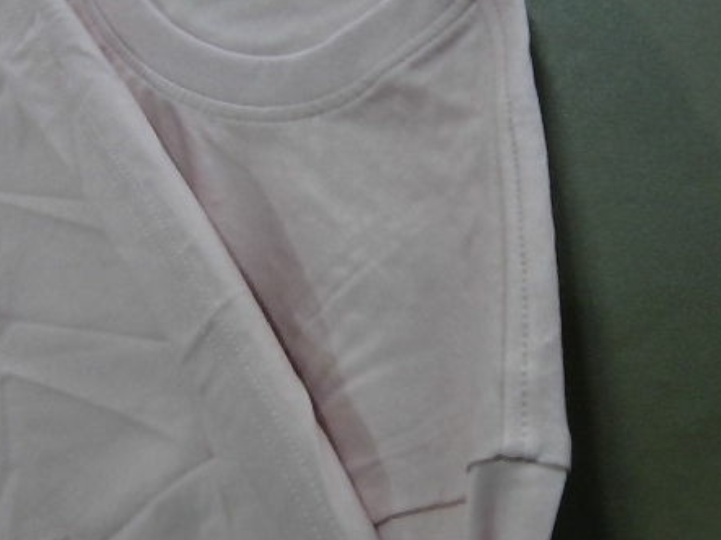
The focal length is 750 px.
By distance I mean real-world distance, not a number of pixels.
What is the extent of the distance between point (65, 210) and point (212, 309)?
0.066 meters

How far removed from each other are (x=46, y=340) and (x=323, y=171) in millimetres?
109

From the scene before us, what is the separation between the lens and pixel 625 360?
19.3 centimetres

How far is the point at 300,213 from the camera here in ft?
0.755

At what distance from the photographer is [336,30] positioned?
0.762ft

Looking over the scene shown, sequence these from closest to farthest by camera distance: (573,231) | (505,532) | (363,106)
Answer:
(505,532) → (573,231) → (363,106)

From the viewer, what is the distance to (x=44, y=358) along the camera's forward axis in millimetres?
254

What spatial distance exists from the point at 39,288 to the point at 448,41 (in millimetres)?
154

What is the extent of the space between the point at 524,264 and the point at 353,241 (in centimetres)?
5.4

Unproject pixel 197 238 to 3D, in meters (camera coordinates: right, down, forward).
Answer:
(-0.050, -0.010, 0.237)

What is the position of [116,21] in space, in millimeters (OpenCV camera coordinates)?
(-80, -82, 260)

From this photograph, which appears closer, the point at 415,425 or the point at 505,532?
the point at 505,532

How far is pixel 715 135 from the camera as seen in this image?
0.192 metres

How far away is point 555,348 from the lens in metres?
0.183

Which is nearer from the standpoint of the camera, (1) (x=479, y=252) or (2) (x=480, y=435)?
(2) (x=480, y=435)

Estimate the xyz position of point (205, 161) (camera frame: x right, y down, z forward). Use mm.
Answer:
(-48, -34, 243)

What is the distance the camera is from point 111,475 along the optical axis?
0.241 metres

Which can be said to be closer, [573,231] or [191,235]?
[573,231]

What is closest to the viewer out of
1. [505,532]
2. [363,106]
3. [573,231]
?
[505,532]

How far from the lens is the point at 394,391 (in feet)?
0.701

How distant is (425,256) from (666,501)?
3.63 inches

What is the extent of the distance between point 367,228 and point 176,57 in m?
0.087

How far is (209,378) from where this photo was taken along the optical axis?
0.229m
